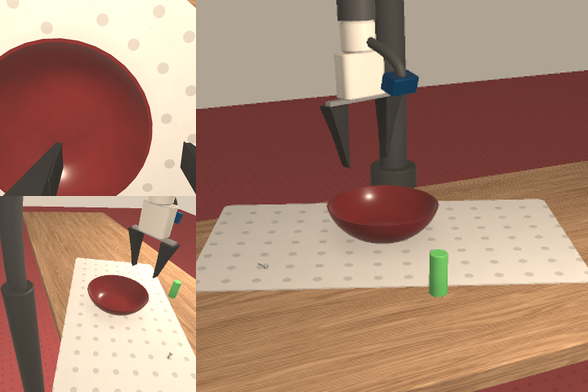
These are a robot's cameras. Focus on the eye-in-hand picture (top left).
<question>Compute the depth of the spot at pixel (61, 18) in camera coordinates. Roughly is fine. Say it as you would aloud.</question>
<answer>Two hundred twenty-nine millimetres.</answer>
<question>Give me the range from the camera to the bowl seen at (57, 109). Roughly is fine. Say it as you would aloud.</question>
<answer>Two hundred forty-nine millimetres.</answer>
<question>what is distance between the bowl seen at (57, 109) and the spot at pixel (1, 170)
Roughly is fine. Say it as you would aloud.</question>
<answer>Eighty-four millimetres.</answer>
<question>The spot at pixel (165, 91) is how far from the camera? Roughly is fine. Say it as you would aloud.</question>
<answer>Two hundred forty-eight millimetres.</answer>
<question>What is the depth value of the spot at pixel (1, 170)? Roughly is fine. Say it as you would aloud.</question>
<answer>Two hundred twenty-nine millimetres.</answer>
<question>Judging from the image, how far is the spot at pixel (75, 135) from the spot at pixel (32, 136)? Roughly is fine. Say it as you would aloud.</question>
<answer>Fifty millimetres.</answer>
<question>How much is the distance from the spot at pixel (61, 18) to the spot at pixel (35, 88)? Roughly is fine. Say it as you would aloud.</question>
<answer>Seventy-eight millimetres.</answer>
